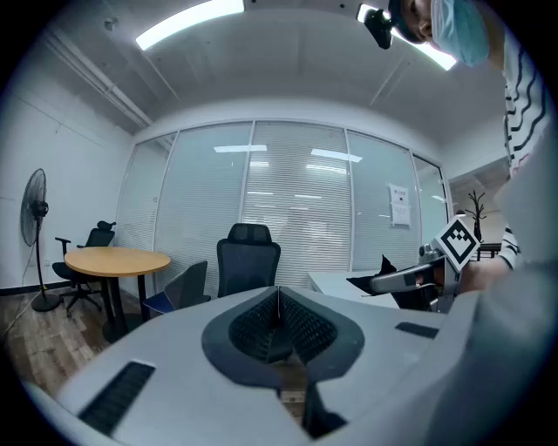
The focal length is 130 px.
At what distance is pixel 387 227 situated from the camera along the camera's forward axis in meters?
1.226

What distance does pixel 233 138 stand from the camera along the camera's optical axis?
4.332ft

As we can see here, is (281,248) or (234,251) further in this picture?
(281,248)

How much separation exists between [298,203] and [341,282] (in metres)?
0.787

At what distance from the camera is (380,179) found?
127.4 centimetres

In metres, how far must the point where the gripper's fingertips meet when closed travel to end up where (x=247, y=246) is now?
1.029

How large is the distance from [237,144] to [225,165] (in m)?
0.287

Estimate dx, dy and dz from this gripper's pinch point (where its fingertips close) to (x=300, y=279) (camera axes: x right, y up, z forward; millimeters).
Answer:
(191, -491, 1071)

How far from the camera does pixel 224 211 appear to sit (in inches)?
48.87

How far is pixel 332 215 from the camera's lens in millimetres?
1241

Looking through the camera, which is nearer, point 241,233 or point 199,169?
point 241,233

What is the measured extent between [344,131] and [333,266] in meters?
1.578

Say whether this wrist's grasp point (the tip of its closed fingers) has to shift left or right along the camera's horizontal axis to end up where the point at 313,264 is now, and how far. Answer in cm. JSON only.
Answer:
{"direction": "right", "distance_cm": 31.5}

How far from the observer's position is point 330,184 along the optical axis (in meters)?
1.271

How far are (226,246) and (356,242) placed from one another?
4.039 feet

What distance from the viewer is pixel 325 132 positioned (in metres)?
1.334

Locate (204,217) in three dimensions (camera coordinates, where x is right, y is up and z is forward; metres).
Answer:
(-0.764, 0.048, 1.234)

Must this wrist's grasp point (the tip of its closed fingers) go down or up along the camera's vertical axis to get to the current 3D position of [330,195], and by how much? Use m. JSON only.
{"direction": "up", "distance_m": 0.320}

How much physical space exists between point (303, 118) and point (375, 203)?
4.277ft

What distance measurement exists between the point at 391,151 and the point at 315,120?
1.115 m

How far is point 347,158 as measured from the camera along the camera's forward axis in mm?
1301

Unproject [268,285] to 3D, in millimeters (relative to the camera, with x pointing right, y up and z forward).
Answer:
(-85, -516, 1004)

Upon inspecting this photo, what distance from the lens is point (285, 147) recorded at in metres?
1.308

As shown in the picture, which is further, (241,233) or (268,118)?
(268,118)

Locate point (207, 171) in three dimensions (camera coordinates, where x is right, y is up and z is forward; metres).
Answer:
(-0.790, 0.558, 1.280)
